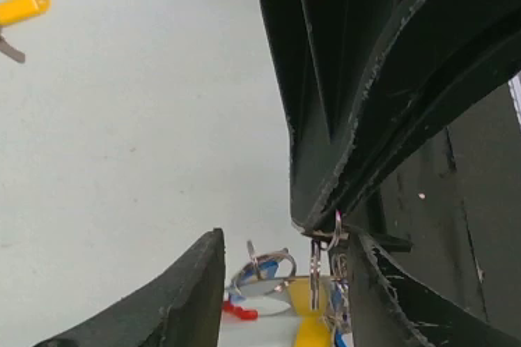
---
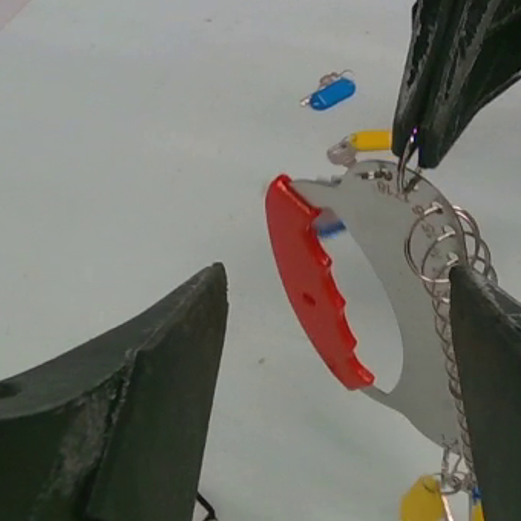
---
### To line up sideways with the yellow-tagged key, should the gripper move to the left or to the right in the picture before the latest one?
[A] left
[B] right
[A] left

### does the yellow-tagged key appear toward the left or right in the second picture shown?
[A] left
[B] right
[B] right

